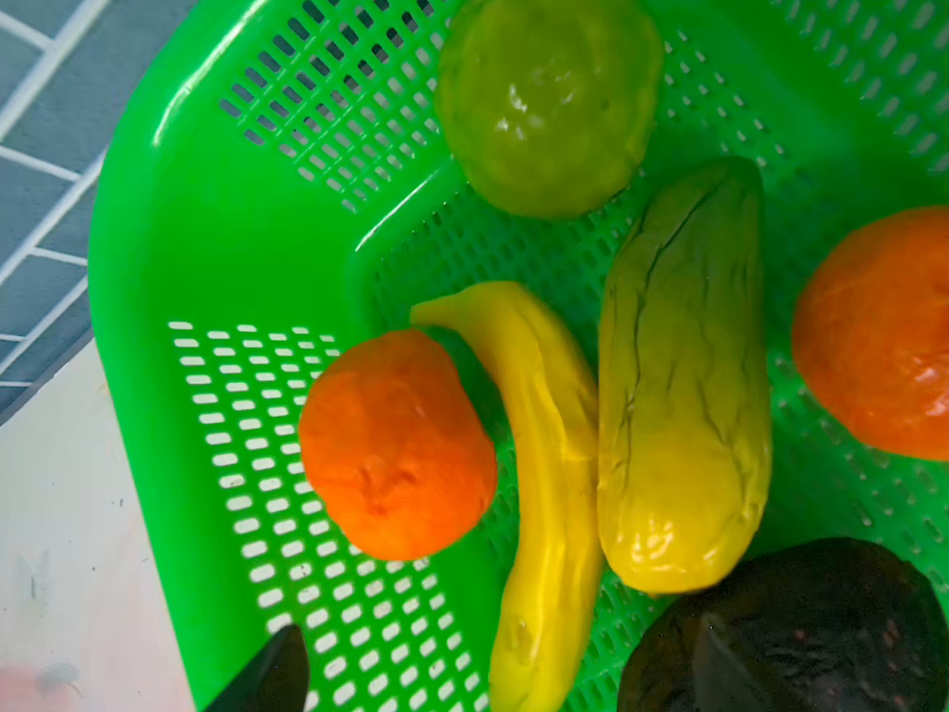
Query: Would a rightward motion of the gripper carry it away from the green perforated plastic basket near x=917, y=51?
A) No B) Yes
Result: A
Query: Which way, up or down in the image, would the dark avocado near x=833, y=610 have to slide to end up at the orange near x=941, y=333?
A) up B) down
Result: A
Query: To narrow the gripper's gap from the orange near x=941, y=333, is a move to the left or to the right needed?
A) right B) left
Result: A
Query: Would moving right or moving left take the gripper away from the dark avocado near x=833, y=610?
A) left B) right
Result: A
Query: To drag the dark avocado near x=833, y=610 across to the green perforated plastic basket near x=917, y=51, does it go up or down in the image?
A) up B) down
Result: A
